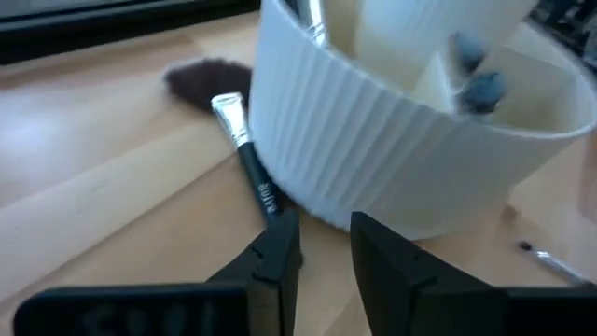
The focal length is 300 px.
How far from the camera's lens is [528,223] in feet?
0.646

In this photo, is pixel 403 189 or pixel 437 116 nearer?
pixel 437 116

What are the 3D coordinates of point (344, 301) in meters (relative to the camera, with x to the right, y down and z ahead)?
(0.020, 0.059, 0.136)

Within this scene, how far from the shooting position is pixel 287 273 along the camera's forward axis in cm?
7.2

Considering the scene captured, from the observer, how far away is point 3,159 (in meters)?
0.138

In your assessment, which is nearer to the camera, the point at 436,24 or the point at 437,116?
the point at 437,116

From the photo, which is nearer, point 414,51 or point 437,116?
point 437,116

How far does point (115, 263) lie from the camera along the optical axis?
0.123 m

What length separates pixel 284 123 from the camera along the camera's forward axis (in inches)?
4.78

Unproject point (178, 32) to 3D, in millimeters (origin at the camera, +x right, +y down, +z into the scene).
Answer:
(-96, -108, 235)

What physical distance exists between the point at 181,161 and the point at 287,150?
67mm

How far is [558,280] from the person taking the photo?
17.3 cm

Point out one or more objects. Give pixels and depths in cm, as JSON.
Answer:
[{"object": "fluffy-headed brush", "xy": [244, 153], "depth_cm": 16.7}]

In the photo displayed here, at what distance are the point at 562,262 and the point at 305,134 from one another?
0.607 ft

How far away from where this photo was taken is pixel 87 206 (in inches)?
5.28

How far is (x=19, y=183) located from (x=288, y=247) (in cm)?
13.6

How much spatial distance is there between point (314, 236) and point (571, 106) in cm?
12.8

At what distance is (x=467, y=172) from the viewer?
101mm
